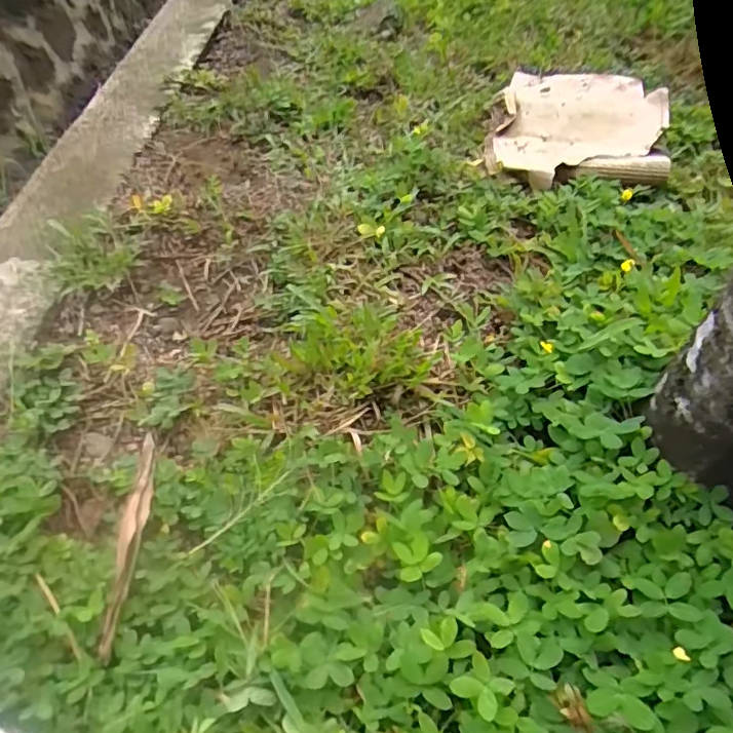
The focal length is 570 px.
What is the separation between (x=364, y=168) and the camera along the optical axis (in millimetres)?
1007

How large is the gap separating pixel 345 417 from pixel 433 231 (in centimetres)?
36.5

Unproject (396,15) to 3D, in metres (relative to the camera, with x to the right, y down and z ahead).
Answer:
(0.072, -0.838, 1.370)

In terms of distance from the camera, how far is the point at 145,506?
0.588 metres

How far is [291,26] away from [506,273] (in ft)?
2.996

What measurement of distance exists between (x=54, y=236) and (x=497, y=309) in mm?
628

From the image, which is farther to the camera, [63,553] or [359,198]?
[359,198]

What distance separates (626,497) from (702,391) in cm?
11.6

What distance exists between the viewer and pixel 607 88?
1.156 meters

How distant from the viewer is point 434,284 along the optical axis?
0.827 meters

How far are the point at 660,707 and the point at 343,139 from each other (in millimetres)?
965

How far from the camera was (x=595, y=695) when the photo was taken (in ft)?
1.431

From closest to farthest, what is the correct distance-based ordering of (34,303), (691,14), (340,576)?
(340,576) → (34,303) → (691,14)

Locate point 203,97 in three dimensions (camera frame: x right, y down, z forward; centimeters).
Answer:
(-30.5, -50.5, 107.4)

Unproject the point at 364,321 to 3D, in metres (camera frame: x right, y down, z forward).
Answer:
(-0.002, -0.057, 0.734)

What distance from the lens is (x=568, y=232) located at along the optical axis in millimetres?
852

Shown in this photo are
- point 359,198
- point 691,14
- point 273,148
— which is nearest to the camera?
point 359,198

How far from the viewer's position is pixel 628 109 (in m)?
1.106

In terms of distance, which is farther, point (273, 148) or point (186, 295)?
point (273, 148)

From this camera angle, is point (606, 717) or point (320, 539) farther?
point (320, 539)

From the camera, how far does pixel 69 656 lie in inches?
20.09

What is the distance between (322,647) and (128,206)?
0.678 meters

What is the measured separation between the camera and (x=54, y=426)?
2.067 feet
